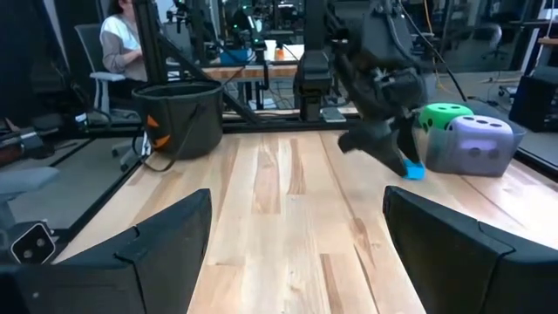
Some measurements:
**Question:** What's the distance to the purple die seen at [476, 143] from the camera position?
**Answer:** Around 46.3 centimetres.

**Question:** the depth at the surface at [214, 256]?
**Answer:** Around 34.2 centimetres.

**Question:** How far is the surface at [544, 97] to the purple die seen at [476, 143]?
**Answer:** Around 308.2 centimetres.

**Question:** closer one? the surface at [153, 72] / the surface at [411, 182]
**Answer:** The surface at [411, 182].

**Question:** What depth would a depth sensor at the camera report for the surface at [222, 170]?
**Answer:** Around 53.5 centimetres.

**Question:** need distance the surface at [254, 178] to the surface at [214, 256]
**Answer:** Around 18.7 centimetres.

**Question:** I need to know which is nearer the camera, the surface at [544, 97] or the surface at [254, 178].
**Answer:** The surface at [254, 178].

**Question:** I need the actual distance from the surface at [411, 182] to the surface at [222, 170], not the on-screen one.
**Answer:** Around 33.5 centimetres.

